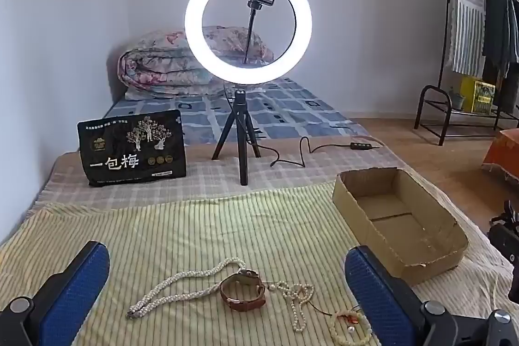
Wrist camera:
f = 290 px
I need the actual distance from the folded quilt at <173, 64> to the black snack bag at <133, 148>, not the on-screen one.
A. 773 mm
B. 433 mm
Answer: A
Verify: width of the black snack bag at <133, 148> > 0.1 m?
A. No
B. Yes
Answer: B
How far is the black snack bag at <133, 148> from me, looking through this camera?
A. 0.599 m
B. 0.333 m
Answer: A
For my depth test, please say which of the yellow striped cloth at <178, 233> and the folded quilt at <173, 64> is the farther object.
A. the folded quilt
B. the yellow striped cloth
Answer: A
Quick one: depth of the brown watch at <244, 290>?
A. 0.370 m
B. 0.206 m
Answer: A
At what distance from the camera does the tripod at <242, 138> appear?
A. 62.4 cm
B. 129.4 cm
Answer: A
